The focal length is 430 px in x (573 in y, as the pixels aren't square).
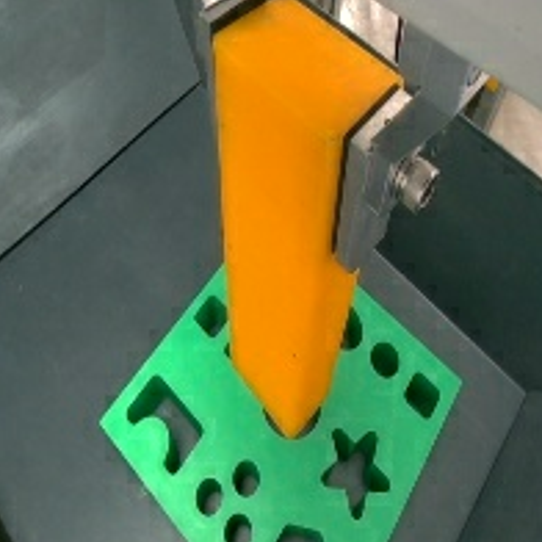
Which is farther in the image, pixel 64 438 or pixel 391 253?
pixel 391 253

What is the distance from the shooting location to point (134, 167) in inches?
21.53

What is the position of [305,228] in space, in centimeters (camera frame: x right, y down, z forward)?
(1.1, -1.0, 13.6)

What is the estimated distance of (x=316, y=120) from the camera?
0.375 ft

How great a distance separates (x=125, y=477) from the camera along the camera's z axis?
0.405 metres

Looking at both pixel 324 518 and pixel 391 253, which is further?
pixel 391 253

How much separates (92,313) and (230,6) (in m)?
0.392

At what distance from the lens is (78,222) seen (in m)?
0.513

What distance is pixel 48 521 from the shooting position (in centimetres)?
38.9

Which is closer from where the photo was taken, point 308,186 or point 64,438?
point 308,186

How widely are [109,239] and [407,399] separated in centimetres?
35.7

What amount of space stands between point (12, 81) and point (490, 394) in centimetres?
58.0

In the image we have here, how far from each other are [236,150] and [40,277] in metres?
0.421

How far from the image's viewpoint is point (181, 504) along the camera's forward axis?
349 millimetres

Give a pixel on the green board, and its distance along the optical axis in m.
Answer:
(233, 449), 0.366 m

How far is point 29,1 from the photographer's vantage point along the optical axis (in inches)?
19.33

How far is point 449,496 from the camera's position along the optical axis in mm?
401

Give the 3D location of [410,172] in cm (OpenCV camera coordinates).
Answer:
(3.4, -1.8, 10.6)
